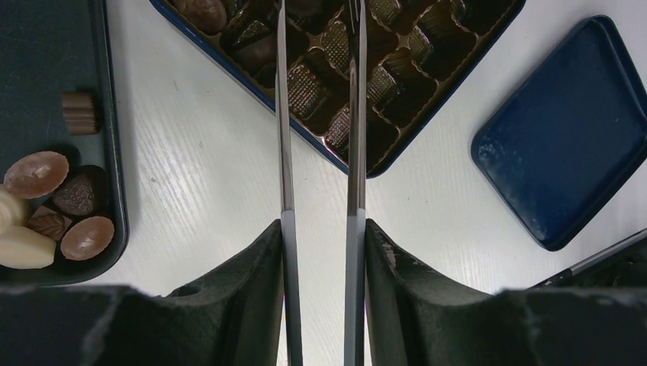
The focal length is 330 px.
In a left-right flipped copy of this picture, which side would the long metal tweezers at [288, 225] be on relative to the chocolate at [37, 173], left or right?
Answer:
left
If the image were rotated 90 degrees counterclockwise, would the long metal tweezers at [288, 225] be above or below the chocolate at [37, 173]?
Answer:
above
If a torch held at the camera lights two identical objects, which ends up lit more weakly, the chocolate at [37, 173] or the long metal tweezers at [288, 225]?
Answer:
the chocolate
